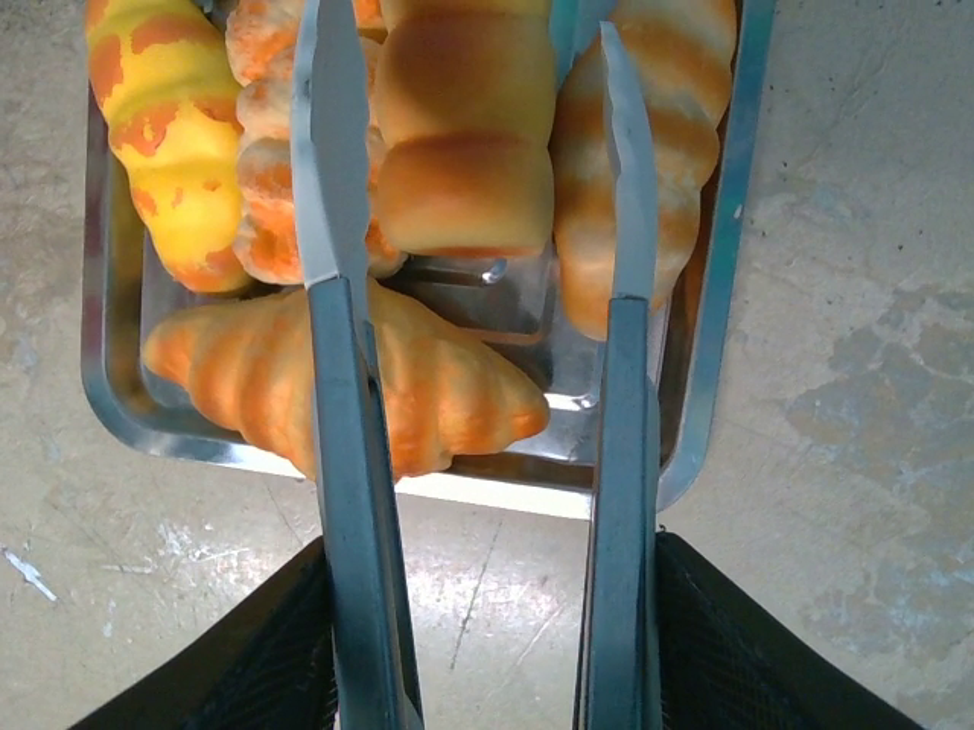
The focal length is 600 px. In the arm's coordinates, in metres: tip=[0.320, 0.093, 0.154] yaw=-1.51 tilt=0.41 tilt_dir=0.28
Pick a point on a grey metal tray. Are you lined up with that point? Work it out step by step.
Grey metal tray: at (506, 300)
Spot straight below the gripper: (529, 427)
Gap right in the picture ≈ -0.010 m
Gap up in the picture ≈ 0.045 m
Picture right, in the arm's axes = (cos(yaw), sin(yaw)) = (cos(-1.51), sin(-1.51)) = (0.061, -0.998)
Picture up, in the arm's axes = (-sin(yaw), cos(yaw)) = (0.998, 0.061)
Move = gap right * picture right + gap up * picture up = -0.010 * (0.061, -0.998) + 0.045 * (0.998, 0.061) = (0.044, 0.013) m
Goal = tip + move = (0.320, 0.093) + (0.044, 0.013) = (0.364, 0.106) m
Distance to move = sqrt(0.044^2 + 0.013^2) = 0.046 m
Lined up (within 0.02 m)? 0.046 >= 0.02, so no
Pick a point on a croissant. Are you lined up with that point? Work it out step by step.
Croissant: at (458, 399)
Spot straight below the gripper: (529, 427)
Gap right in the picture ≈ -0.022 m
Gap up in the picture ≈ 0.011 m
Picture right, in the arm's axes = (cos(yaw), sin(yaw)) = (cos(-1.51), sin(-1.51)) = (0.061, -0.998)
Picture up, in the arm's axes = (-sin(yaw), cos(yaw)) = (0.998, 0.061)
Move = gap right * picture right + gap up * picture up = -0.022 * (0.061, -0.998) + 0.011 * (0.998, 0.061) = (0.010, 0.023) m
Goal = tip + move = (0.320, 0.093) + (0.010, 0.023) = (0.330, 0.116) m
Distance to move = sqrt(0.010^2 + 0.023^2) = 0.025 m
Lined up (within 0.02 m)? 0.025 >= 0.02, so no
